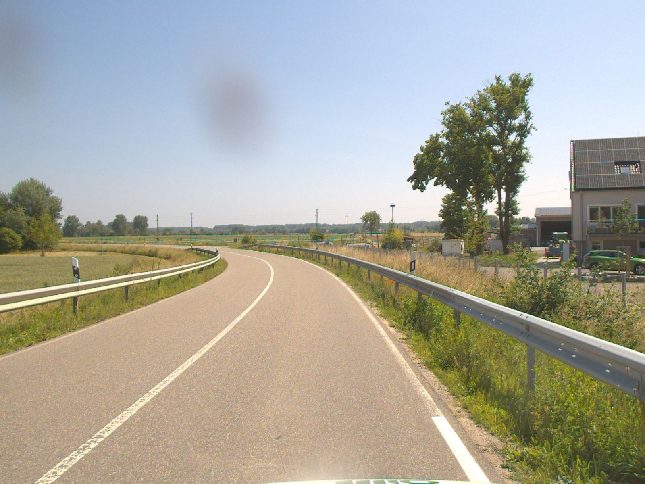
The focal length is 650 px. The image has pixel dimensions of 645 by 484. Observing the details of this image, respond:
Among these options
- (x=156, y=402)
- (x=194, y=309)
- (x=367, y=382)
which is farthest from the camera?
(x=194, y=309)

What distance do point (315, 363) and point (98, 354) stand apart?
3.50 meters

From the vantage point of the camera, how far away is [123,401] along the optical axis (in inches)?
264

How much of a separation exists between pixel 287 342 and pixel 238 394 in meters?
3.65

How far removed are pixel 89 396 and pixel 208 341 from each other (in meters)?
3.83

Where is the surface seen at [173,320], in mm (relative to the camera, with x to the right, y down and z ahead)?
(-3266, 1632, 14450)

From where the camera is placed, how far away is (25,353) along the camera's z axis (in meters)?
10.4

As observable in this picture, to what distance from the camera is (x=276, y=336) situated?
36.7ft

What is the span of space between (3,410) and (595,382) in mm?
5429

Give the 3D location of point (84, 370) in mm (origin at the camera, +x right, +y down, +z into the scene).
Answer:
(-3079, 1583, 8614)

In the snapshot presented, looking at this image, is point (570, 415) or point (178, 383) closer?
point (570, 415)

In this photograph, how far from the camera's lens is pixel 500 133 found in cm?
6437

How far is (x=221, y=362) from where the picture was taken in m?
8.79

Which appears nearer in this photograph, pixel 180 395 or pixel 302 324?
pixel 180 395

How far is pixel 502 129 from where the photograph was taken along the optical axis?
64.0m

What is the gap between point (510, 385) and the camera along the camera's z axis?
674 centimetres

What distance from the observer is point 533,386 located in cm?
673

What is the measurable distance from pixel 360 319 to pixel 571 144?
50.1 meters

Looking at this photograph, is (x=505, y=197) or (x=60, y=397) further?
(x=505, y=197)

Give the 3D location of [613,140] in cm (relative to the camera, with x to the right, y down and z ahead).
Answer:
(2576, -860, 5653)

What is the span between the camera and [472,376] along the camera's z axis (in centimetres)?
746

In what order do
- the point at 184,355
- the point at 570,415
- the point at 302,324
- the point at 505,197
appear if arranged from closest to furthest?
the point at 570,415
the point at 184,355
the point at 302,324
the point at 505,197

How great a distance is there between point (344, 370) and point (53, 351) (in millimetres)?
5193
